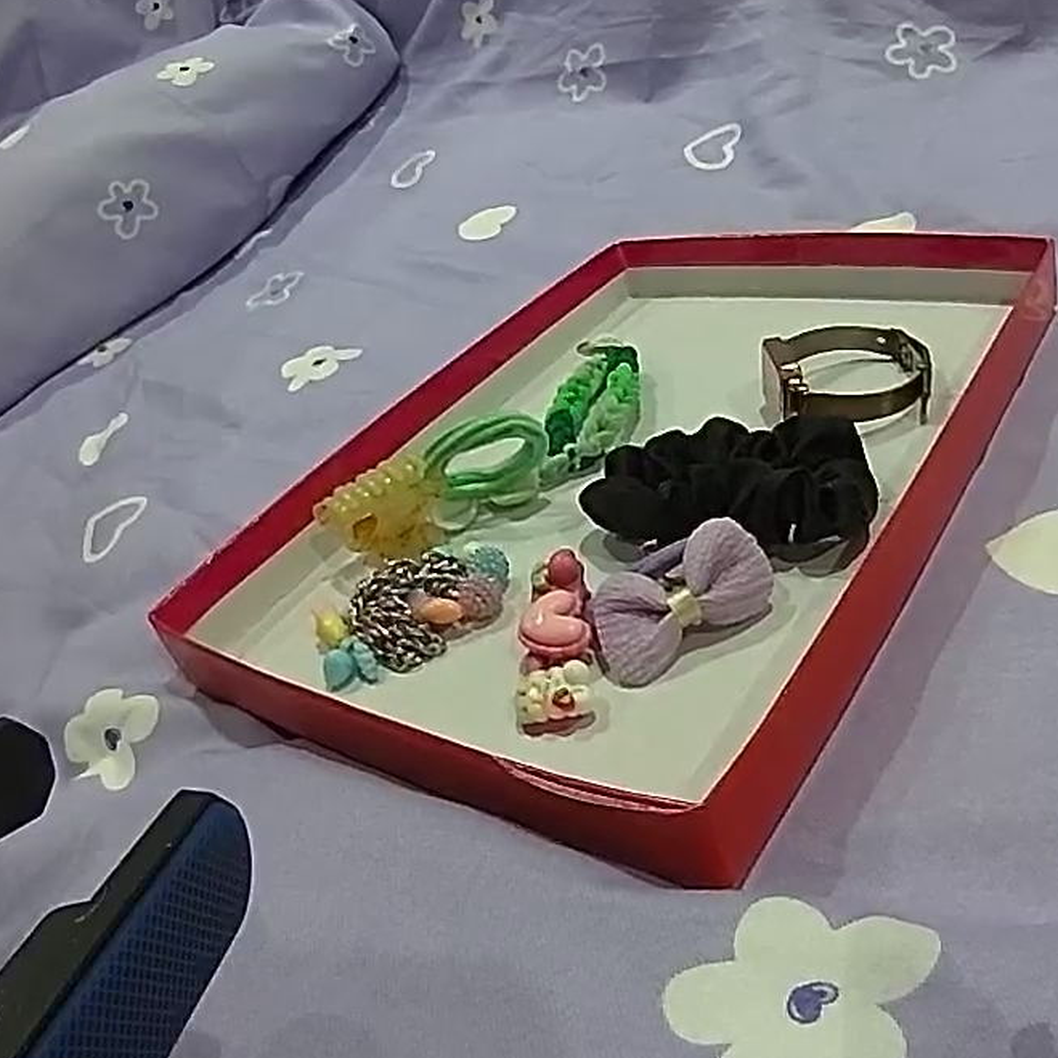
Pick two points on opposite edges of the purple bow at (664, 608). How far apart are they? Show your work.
Real span ≈ 4.9 cm
Opposite edges: (598, 649), (763, 549)
Span in the image = sqrt((763 - 598)^2 + (649 - 549)^2) = 193 px
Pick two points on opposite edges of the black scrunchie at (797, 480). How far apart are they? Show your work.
Real span ≈ 8.7 cm
Opposite edges: (586, 486), (875, 486)
Span in the image = 875 - 586 = 289 px
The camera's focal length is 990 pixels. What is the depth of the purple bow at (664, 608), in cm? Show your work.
Depth = focal length * real span / span in the image = 990 * 4.9 / 193 = 25.1 cm
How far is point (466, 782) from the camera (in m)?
0.205
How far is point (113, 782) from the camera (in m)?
0.270
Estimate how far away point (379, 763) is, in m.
0.229
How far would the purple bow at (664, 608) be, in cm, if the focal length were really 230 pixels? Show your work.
Depth = focal length * real span / span in the image = 230 * 4.9 / 193 = 5.8 cm
